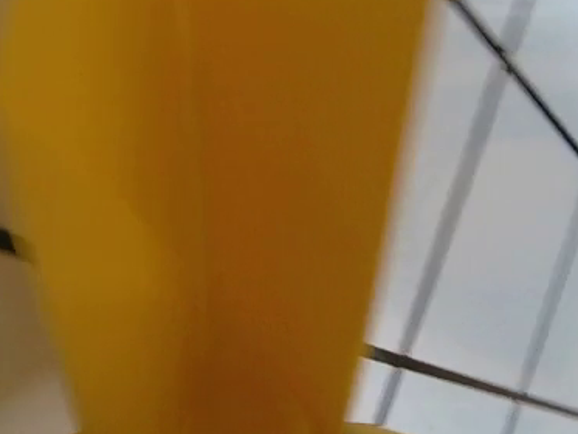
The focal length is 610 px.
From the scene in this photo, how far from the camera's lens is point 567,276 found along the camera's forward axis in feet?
0.905

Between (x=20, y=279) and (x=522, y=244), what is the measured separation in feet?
0.628

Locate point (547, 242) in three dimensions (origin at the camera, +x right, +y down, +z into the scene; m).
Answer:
(0.101, 0.010, 0.254)

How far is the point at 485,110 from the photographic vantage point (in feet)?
0.656

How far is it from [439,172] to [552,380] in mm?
152

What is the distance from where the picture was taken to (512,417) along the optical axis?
0.263 metres

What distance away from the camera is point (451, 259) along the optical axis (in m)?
0.202

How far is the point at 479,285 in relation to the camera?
0.719ft

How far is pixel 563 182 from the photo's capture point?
254 mm

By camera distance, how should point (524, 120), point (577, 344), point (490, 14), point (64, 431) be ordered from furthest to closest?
point (577, 344)
point (524, 120)
point (490, 14)
point (64, 431)

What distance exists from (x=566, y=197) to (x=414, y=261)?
10.4 centimetres

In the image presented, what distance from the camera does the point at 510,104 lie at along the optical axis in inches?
8.29

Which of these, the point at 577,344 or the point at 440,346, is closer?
the point at 440,346

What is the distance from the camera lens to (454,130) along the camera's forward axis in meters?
0.189

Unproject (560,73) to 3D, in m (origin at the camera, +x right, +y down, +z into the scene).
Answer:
(0.096, -0.051, 0.233)

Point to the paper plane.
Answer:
[214,210]

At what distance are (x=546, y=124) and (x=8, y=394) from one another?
20.3 cm

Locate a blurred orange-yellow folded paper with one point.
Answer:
(214, 242)
